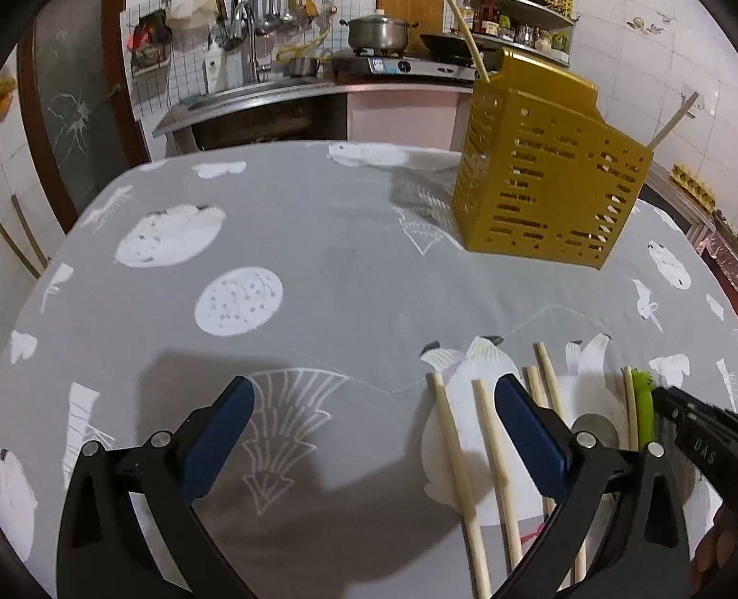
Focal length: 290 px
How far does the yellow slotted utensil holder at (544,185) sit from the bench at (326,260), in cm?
16.7 centimetres

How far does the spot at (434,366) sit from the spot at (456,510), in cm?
7.9 centimetres

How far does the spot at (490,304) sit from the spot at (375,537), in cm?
15.5 centimetres

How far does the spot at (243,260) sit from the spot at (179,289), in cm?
5.4 centimetres

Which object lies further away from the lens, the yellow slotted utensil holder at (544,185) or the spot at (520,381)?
the yellow slotted utensil holder at (544,185)

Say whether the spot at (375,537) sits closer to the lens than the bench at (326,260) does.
yes

